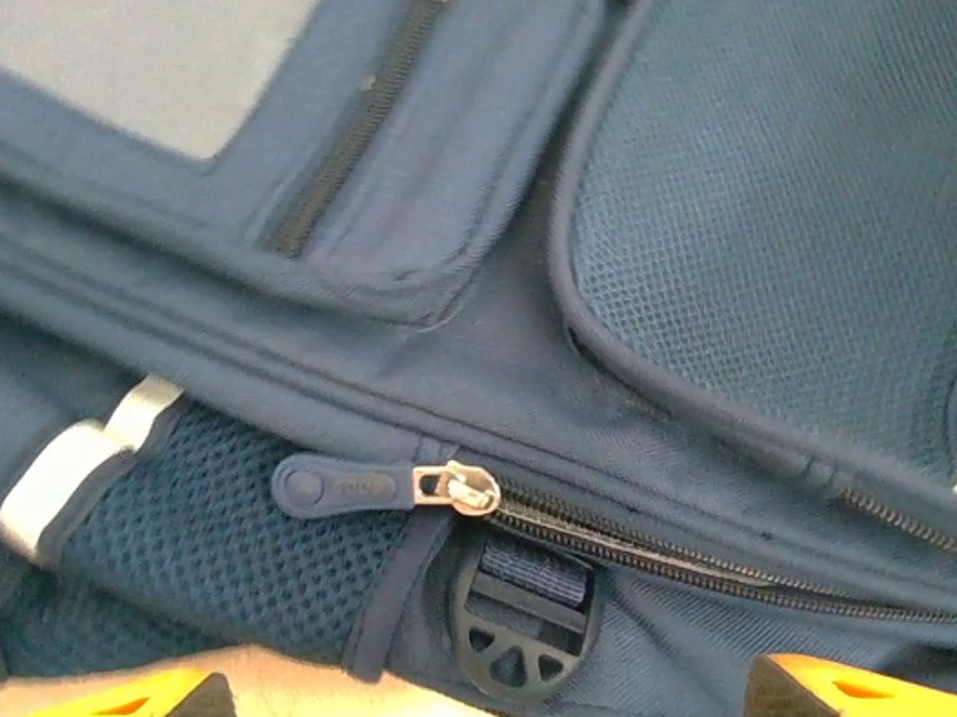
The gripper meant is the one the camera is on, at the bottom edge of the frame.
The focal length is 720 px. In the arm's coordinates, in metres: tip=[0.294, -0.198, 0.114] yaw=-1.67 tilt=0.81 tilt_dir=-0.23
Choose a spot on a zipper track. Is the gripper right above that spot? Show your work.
Zipper track: at (384, 86)
Spot straight below the gripper: (443, 696)
Error right in the image: about -0.020 m
Error up in the image: about 0.124 m
Image right, in the arm's axes = (cos(yaw), sin(yaw)) = (cos(-1.67), sin(-1.67)) = (-0.099, -0.995)
Image up, in the arm's axes = (-sin(yaw), cos(yaw)) = (0.995, -0.099)
Move = error right * image right + error up * image up = -0.020 * (-0.099, -0.995) + 0.124 * (0.995, -0.099) = (0.125, 0.008) m
New position = tip + move = (0.294, -0.198) + (0.125, 0.008) = (0.419, -0.190) m
Distance to move = sqrt(0.125^2 + 0.008^2) = 0.125 m
Lined up (within 0.02 m)? 0.125 >= 0.02, so no
